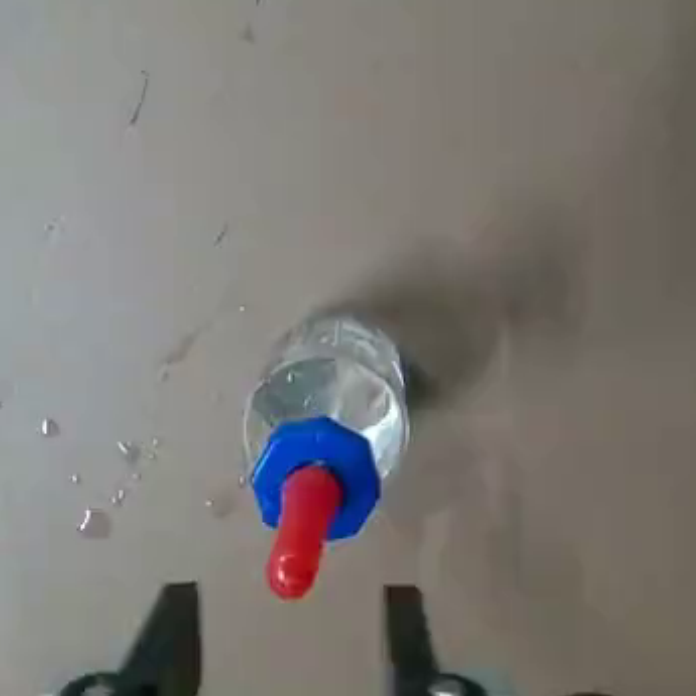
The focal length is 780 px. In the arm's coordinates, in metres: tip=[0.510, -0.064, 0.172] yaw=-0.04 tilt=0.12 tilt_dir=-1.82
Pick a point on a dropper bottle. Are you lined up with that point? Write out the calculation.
Dropper bottle: at (325, 428)
Going straight down, the gripper lands at: (305, 548)
Gap right in the picture ≈ 0.004 m
Gap up in the picture ≈ 0.017 m
Picture right, in the arm's axes = (cos(yaw), sin(yaw)) = (cos(-0.04), sin(-0.04)) = (0.999, -0.040)
Picture up, in the arm's axes = (-sin(yaw), cos(yaw)) = (0.040, 0.999)
Move = gap right * picture right + gap up * picture up = 0.004 * (0.999, -0.040) + 0.017 * (0.040, 0.999) = (0.005, 0.017) m
New position = tip + move = (0.510, -0.064) + (0.005, 0.017) = (0.515, -0.047) m
Length of the move = sqrt(0.005^2 + 0.017^2) = 0.018 m
Lined up (within 0.02 m)? 0.018 < 0.02, so yes
